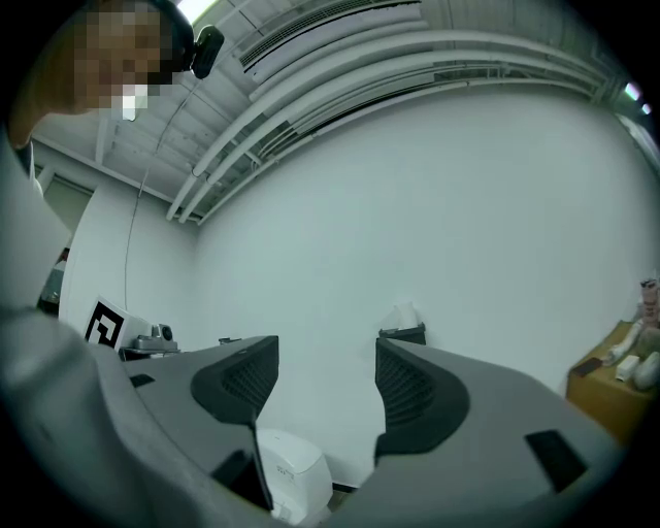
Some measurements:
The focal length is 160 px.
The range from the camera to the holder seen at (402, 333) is 0.514 m.
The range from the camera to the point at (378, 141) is 0.919 m.
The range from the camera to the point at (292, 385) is 0.741 m.
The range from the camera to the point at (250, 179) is 1.408 m.
